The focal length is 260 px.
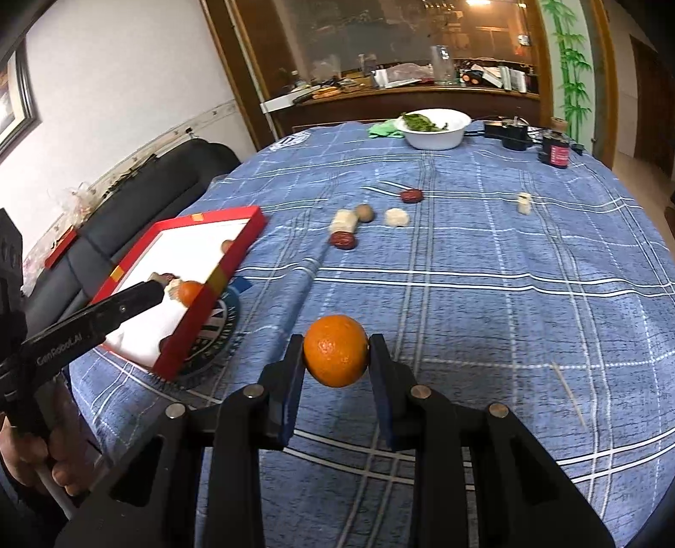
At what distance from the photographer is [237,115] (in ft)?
4.400

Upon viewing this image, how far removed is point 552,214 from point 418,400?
29.0cm

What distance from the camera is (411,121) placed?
41.4 cm

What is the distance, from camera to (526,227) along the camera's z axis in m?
0.220

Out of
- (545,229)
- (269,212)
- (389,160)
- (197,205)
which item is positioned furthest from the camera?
(197,205)

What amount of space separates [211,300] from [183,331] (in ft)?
0.155

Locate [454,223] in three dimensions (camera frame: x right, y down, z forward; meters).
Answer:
(0.122, -0.053, 0.251)

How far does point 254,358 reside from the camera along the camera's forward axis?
0.592 feet

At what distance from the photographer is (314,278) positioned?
240mm

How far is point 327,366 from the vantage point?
9.8 cm

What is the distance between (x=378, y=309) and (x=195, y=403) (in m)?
0.167

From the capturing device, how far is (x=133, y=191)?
88.3cm

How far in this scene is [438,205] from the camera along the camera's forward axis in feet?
0.926

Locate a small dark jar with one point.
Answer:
(556, 153)

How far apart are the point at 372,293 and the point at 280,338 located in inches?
3.21

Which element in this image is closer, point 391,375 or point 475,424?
point 475,424

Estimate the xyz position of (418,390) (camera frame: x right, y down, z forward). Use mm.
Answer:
(25, 36, 74)

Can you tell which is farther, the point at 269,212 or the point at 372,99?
the point at 372,99

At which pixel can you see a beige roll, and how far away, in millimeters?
(344,221), 263 millimeters
